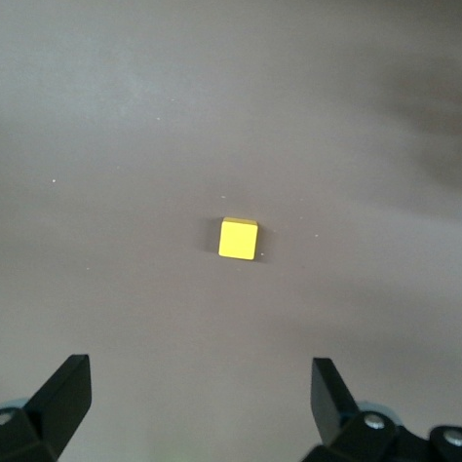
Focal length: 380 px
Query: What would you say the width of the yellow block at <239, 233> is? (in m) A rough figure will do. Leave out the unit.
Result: 0.05
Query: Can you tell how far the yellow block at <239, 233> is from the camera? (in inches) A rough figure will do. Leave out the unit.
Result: 21
